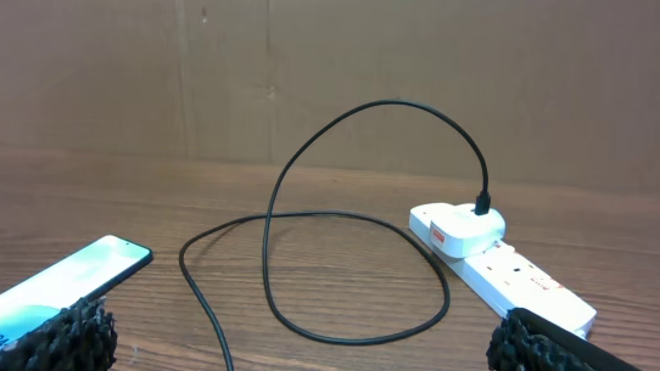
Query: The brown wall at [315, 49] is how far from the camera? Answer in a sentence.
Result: Its depth is about 57.2 cm.
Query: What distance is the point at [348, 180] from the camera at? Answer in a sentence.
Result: It's about 60.1 cm away.
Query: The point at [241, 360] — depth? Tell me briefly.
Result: Approximately 30.3 cm.
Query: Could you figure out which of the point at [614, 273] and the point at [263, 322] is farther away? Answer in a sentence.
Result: The point at [614, 273] is further.
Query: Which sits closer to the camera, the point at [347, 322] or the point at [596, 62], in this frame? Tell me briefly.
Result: The point at [347, 322], by the look of it.
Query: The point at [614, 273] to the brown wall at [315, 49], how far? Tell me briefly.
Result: Around 45.2 cm, point to point.
